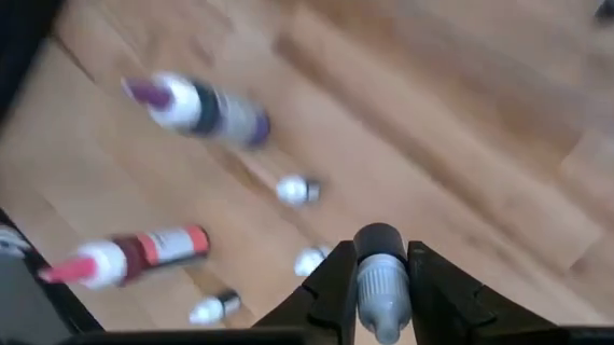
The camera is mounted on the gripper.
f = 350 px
Operator: Looking at the frame, which way is the small bottle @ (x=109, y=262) from the white cap @ (x=297, y=190), up or down?
Robot: Down
Operator: If the small bottle were picked up and set down at the white cap @ (x=297, y=190), which way would it have moved across the image: left or right?
Robot: Right
Operator: Looking at the gripper camera image, is the white cap @ (x=297, y=190) narrower than 0.42 in?
Robot: No
